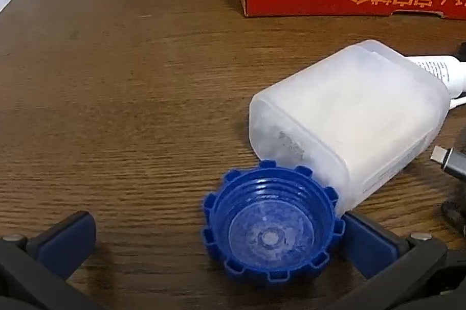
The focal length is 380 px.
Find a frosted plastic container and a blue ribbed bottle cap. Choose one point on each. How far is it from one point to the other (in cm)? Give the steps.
Frosted plastic container: pixel (357, 114), depth ~ 15.4 cm
Blue ribbed bottle cap: pixel (272, 227), depth ~ 14.2 cm
Gap across the image ~ 5.8 cm
Depth gap = 15.4 - 14.2 = 1.2 cm
Distance = sqrt(gap across the image**2 + depth gap**2) = sqrt(5.8**2 + 1.2**2) = 5.9 cm
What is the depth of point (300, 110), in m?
0.155
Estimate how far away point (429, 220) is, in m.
0.155
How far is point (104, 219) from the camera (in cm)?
16.3
